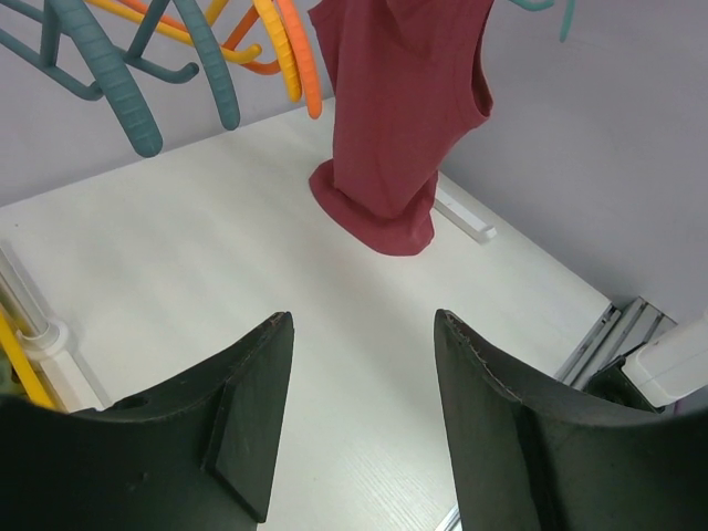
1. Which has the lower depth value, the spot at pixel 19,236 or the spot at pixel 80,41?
Closer: the spot at pixel 80,41
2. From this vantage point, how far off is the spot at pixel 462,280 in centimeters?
Estimated at 70.1 centimeters.
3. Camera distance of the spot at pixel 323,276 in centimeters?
That's 65.1 centimeters.
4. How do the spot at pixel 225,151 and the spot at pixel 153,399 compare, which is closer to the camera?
The spot at pixel 153,399 sits closer.
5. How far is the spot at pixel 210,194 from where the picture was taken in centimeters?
It's about 71.1 centimeters away.
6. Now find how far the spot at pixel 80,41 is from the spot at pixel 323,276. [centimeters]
approx 49.1 centimeters
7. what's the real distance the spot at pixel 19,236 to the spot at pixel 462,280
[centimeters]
Roughly 65.2 centimeters.
